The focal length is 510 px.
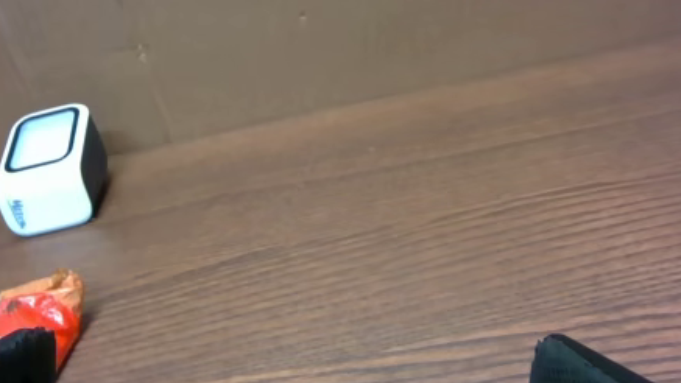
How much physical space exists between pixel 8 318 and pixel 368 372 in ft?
0.805

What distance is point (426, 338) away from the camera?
1.023 feet

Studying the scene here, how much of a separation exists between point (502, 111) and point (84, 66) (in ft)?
1.572

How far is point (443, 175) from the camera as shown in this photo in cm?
46.2

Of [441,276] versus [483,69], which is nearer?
[441,276]

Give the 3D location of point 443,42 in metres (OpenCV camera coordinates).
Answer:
(0.122, -0.179, 0.612)

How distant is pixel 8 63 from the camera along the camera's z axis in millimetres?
558

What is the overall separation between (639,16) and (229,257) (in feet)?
1.843

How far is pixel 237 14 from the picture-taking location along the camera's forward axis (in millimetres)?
563

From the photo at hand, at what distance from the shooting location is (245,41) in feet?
1.904

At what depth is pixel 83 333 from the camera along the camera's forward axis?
35.8cm

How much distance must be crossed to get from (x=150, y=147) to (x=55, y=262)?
0.735 feet

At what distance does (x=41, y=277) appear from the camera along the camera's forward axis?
426mm

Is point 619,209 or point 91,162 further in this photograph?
point 91,162

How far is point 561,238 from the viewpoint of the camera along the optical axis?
36.8cm

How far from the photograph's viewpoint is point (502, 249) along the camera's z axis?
1.204 ft

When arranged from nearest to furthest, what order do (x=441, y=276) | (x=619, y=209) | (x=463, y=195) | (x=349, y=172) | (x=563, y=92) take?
(x=441, y=276) → (x=619, y=209) → (x=463, y=195) → (x=349, y=172) → (x=563, y=92)

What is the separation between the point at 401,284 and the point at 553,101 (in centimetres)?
30.8

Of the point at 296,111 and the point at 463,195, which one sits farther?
the point at 296,111

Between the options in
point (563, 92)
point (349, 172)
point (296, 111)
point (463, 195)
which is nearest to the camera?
point (463, 195)

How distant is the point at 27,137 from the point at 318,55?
13.27 inches

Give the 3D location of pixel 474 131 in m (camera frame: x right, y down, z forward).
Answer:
(0.133, -0.061, 0.520)

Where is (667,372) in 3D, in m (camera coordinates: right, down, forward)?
(0.164, 0.091, 0.273)
